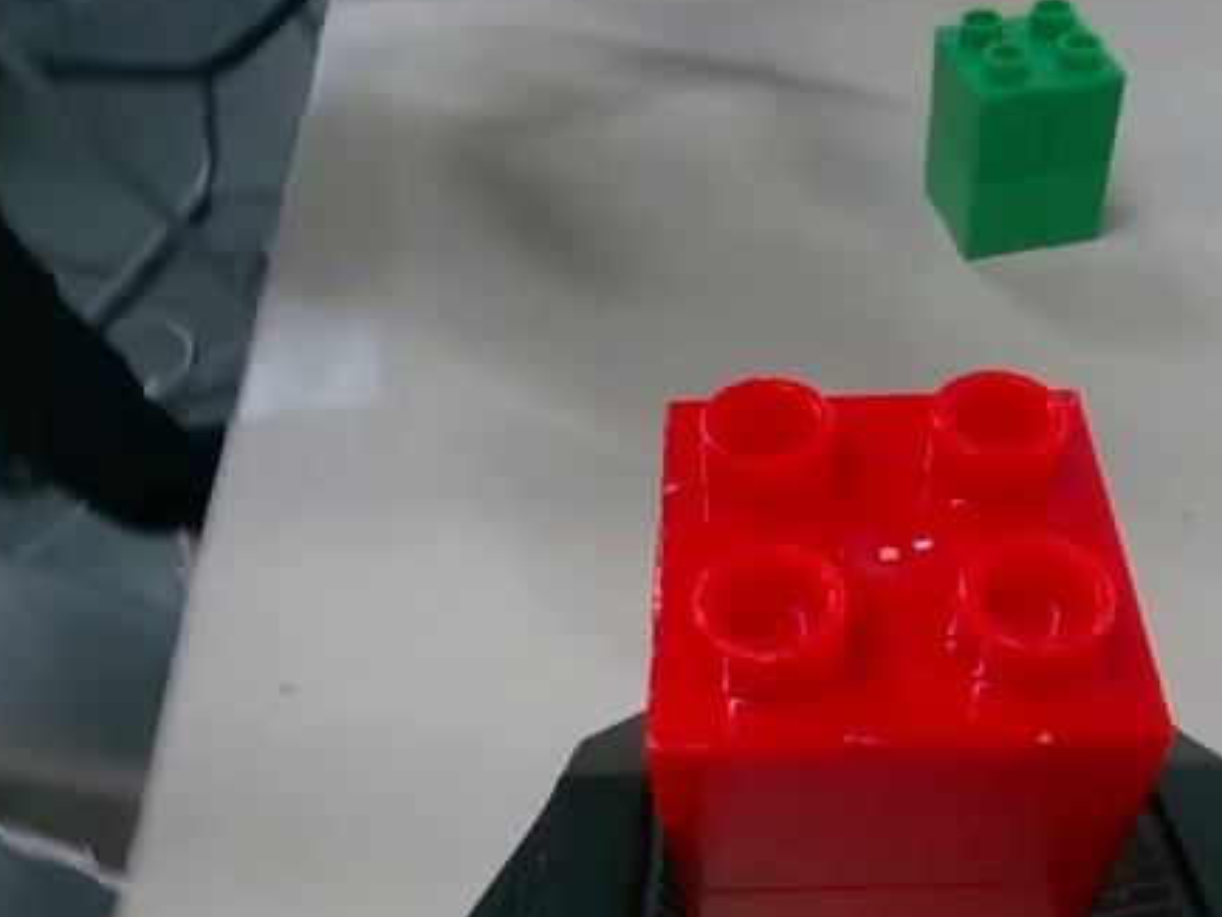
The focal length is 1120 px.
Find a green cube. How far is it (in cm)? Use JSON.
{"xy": [1023, 128], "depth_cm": 22.0}
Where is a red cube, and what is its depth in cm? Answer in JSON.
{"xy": [904, 656], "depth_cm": 6.9}
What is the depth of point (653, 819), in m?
0.075
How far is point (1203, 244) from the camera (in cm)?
23.6
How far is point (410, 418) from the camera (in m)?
0.221
